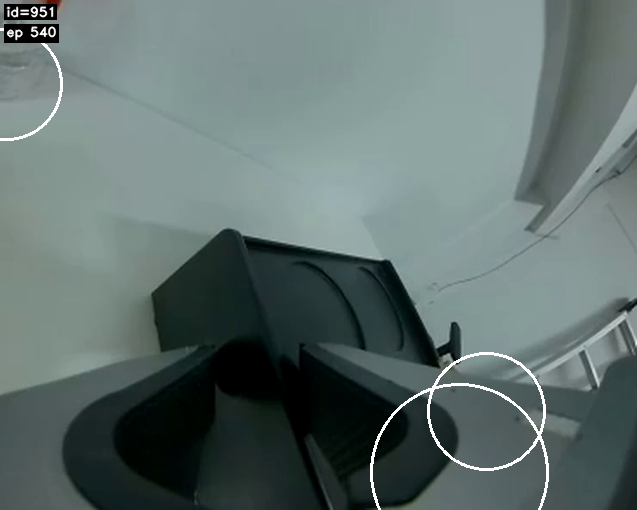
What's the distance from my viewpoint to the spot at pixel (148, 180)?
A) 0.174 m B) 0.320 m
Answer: A
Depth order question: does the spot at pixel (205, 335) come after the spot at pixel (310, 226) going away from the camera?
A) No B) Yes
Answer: A
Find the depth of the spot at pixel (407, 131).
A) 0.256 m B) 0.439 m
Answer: B
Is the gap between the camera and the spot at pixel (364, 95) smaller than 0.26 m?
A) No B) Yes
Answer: A
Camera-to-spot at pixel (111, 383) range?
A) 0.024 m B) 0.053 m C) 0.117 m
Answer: B
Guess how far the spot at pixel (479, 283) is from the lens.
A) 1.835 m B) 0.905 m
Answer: A
